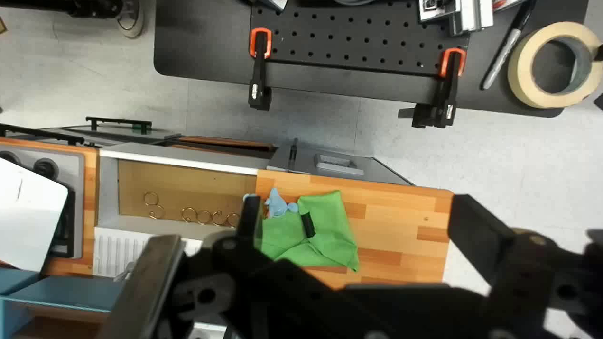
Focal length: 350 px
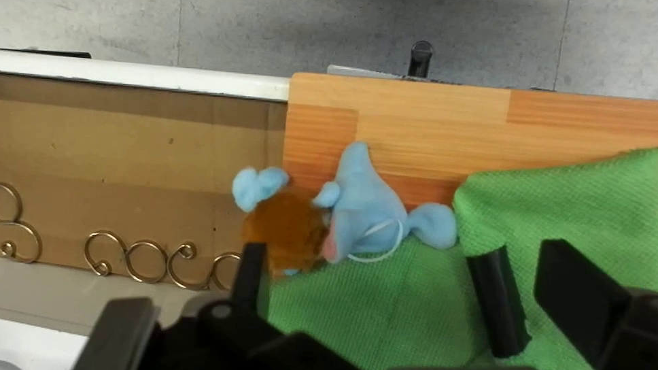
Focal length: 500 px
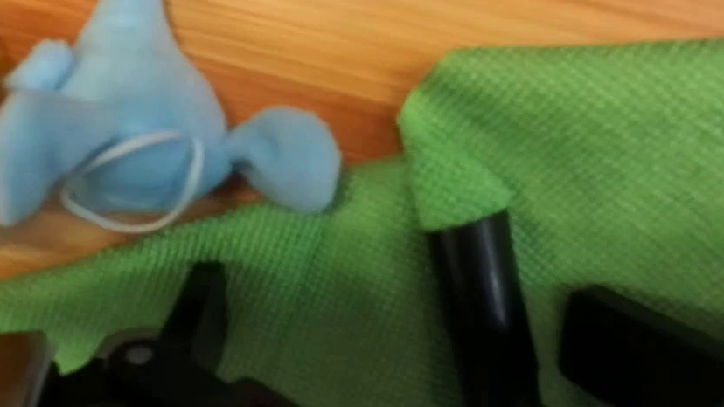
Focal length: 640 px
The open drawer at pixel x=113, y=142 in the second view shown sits 393 mm from the camera.
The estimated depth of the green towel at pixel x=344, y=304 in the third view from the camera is 154 mm.
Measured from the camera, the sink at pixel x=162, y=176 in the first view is 808 mm away.
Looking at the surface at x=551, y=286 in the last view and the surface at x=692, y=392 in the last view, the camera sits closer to the surface at x=692, y=392 in the last view.
